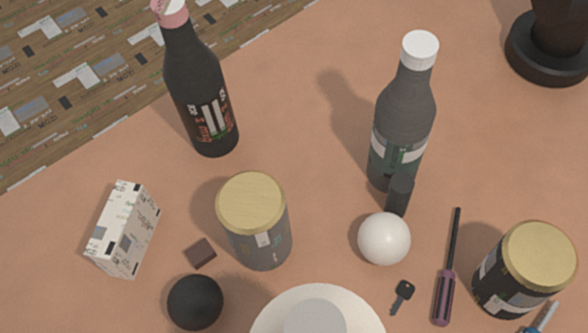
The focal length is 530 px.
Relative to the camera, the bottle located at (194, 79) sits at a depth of 526 mm.
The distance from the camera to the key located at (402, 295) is 561 mm.
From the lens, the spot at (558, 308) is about 548 mm away.
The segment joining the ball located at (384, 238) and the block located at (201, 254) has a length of 200 mm.
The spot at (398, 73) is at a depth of 460 mm.
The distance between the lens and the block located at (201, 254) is 583 mm.
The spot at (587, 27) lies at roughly 606 mm from the camera.
